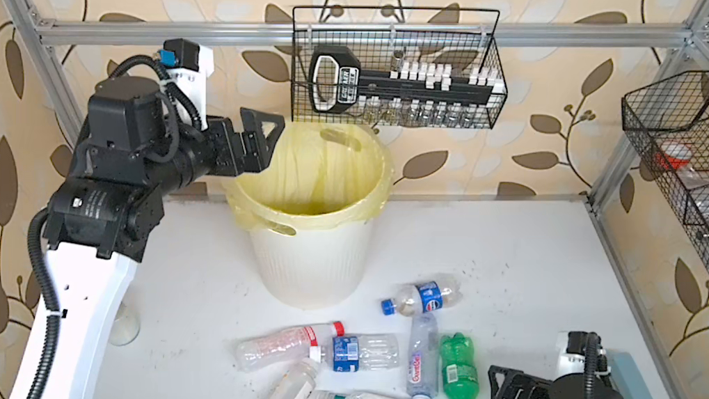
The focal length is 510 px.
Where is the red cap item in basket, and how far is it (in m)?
(675, 154), 0.817 m
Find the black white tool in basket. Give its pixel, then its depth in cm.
(339, 83), 85.3 cm
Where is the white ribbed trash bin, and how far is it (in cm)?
(326, 267), 92.4 cm
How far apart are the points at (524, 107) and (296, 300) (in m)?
0.617
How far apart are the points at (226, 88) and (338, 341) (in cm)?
54.9
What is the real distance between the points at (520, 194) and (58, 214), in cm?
107.0
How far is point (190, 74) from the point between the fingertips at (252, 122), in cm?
11.6
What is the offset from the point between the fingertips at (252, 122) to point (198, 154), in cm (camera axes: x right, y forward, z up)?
-4.4, -10.2, -6.0
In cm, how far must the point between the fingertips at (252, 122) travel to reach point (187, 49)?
13.6
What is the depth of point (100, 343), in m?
0.417
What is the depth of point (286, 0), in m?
0.900
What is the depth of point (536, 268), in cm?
109.5
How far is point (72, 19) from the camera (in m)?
0.927
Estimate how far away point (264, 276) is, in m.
1.060
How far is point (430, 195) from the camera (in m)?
1.233
